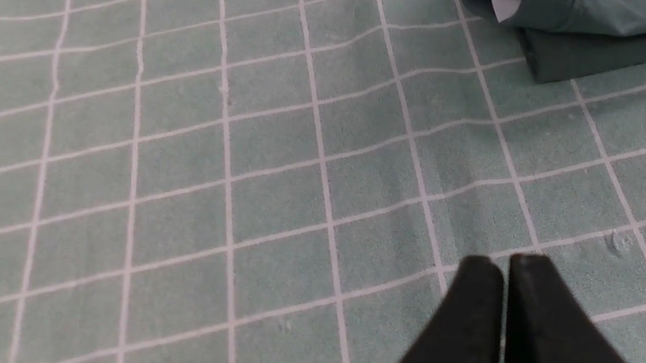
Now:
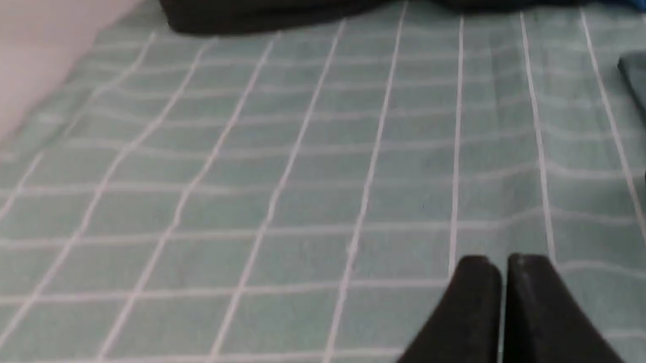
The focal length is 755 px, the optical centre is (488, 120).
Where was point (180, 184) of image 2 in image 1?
[46, 49]
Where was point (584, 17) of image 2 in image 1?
out of view
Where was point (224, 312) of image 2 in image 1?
[129, 161]
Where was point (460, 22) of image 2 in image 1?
out of view
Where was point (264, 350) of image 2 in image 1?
[173, 186]
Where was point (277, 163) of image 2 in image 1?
[131, 12]
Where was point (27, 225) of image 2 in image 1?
out of view
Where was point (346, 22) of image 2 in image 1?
out of view
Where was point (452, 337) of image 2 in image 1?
on the gripper
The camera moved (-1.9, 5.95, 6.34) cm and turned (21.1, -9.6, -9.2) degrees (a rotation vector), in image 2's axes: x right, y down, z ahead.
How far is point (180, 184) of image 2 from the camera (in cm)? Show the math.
In image 1: (46, 49)
Lens distortion: small
Corrected for the turn = (46, 49) rotated by (-21.1, 9.6, 9.2) degrees = (190, 269)
Parallax in y = 269 − 184 = 85 px
Pixels from centre = 269 − 120 = 149 px
Depth = (focal length × move down − pixels from centre × move ahead) / parallax = (755 × 5.95 − 149 × 6.34) / 85 = (4492.25 − 944.66) / 85 = 3547.59 / 85 = 41.7 cm
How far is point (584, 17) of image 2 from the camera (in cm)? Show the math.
In image 1: out of view, so can't triangulate
Depth ≈ 57.9 cm
